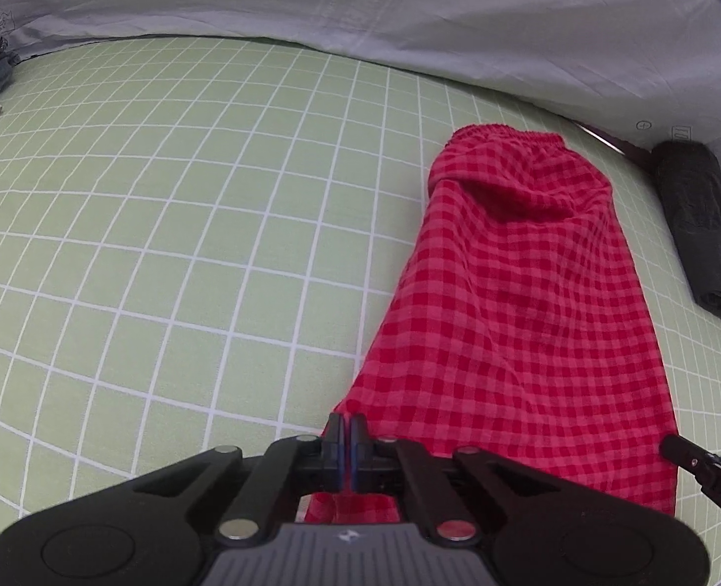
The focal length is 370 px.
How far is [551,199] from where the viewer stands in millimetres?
258

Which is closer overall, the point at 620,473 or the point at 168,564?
the point at 168,564

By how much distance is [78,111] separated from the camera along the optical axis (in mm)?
285

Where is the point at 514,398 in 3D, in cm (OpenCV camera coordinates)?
(8.6, 5.7, 18.6)

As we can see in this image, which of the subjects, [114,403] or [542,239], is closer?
[114,403]

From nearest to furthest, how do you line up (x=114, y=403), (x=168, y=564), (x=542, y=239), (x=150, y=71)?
(x=168, y=564) → (x=114, y=403) → (x=542, y=239) → (x=150, y=71)

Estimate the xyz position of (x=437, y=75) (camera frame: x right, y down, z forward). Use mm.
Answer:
(104, -293, 424)

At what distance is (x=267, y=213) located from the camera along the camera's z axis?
0.26 meters

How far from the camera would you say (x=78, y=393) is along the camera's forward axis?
168mm

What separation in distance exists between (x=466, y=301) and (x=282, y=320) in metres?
0.11

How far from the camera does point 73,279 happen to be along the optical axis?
0.20 metres

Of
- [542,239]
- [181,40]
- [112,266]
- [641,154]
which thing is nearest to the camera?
[112,266]

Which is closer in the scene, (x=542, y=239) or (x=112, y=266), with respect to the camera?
(x=112, y=266)

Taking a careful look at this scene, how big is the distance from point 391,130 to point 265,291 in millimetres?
216

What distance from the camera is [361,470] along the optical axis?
0.09 meters

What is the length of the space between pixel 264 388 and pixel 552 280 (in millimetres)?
206

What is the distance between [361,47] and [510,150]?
0.912 ft

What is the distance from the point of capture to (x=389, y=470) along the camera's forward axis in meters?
0.09

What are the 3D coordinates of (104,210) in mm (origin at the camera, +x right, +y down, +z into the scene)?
(-197, -70, 232)

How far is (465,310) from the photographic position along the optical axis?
7.71 inches

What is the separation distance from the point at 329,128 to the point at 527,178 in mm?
183

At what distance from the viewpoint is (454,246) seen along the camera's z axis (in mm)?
218

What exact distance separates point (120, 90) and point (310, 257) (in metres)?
0.33
